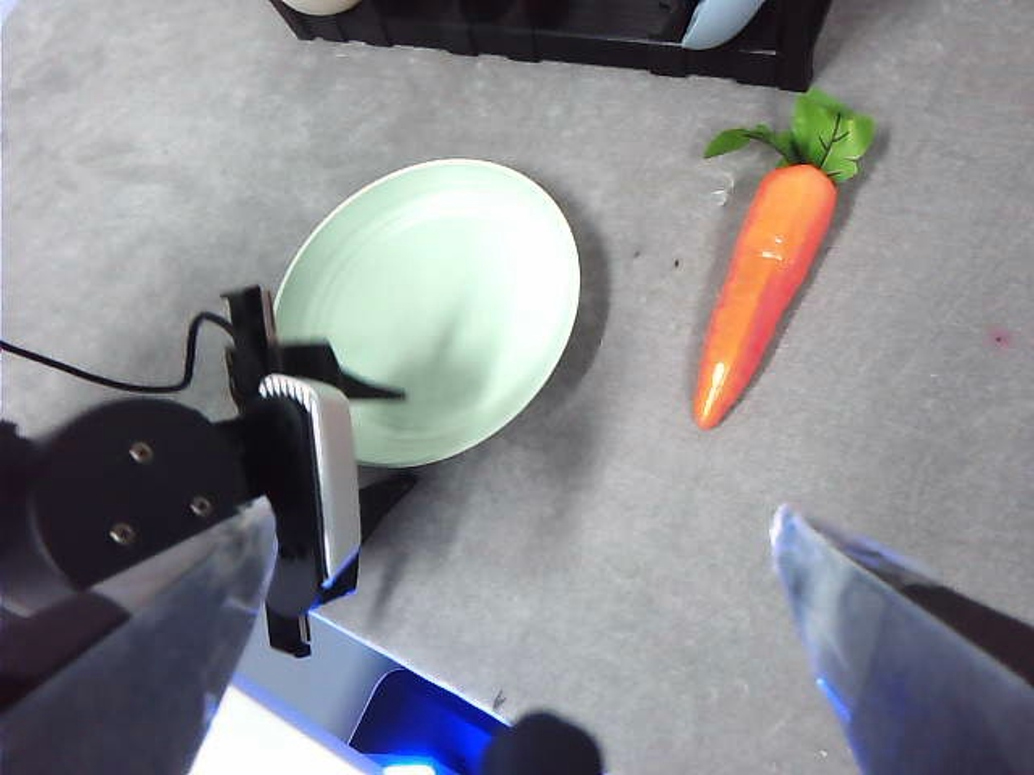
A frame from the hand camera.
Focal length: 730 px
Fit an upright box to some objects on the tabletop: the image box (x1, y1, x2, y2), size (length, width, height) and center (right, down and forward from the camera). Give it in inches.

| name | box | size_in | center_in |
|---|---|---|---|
| orange toy carrot | [693, 89, 874, 429] | [7.0, 2.6, 1.5] | [4.6, -2.7, 14.7] |

